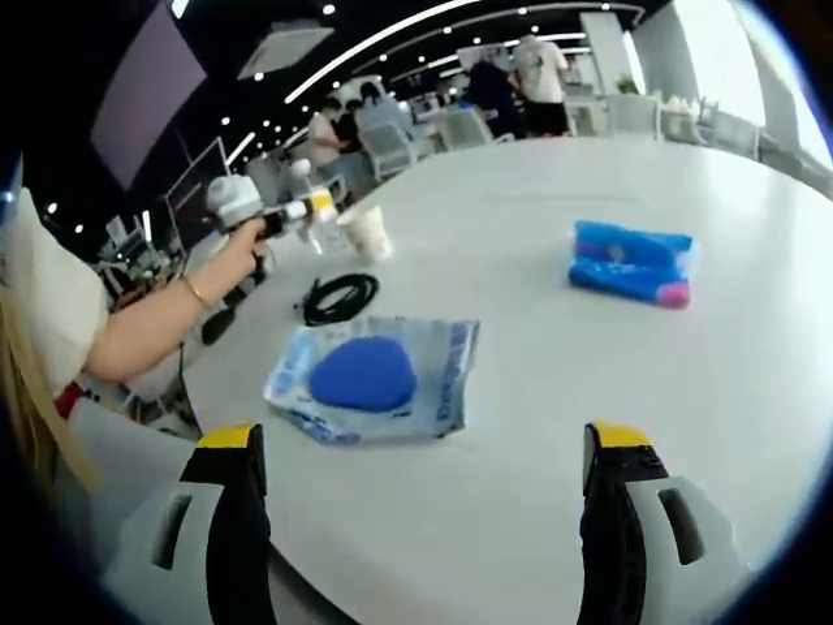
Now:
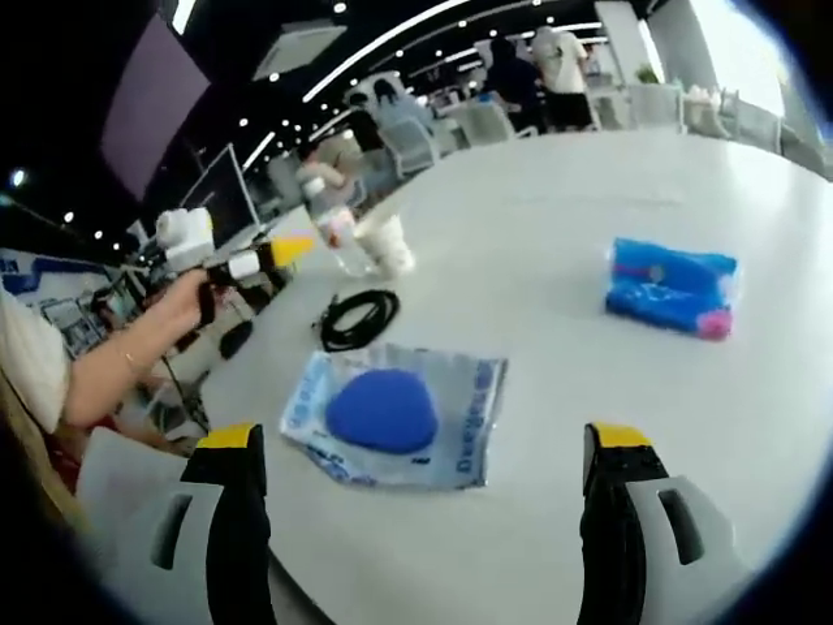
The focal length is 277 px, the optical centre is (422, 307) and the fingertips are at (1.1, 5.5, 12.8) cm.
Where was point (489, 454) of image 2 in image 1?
[467, 397]
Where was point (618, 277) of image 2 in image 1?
[581, 255]
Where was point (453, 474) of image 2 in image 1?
[433, 423]
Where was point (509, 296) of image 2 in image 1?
[481, 274]
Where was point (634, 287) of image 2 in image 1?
[595, 263]
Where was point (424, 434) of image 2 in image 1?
[404, 391]
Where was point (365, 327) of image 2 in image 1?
[345, 305]
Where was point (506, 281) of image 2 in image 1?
[479, 263]
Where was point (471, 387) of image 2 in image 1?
[447, 346]
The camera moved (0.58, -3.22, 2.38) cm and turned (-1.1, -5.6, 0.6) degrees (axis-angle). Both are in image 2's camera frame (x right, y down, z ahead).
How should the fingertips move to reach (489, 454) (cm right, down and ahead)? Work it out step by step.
In image 1: (467, 397)
Lens distortion: too large to triangulate
Depth by eye ≈ 16.4 cm
Right of the camera ≈ 4.5 cm
Down from the camera ≈ 9.9 cm
Offset = (right, down, depth) - fingertips = (4.5, 9.9, 16.4) - (1.1, 5.5, 12.8) = (3.4, 4.4, 3.6) cm
Between the fingers? no
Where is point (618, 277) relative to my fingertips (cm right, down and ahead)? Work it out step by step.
In image 1: (581, 255)
Lens distortion: too large to triangulate
Depth by eye ≈ 20.1 cm
Right of the camera ≈ 17.6 cm
Down from the camera ≈ -2.6 cm
Offset = (right, down, depth) - fingertips = (17.6, -2.6, 20.1) - (1.1, 5.5, 12.8) = (16.5, -8.1, 7.3) cm
Between the fingers? no
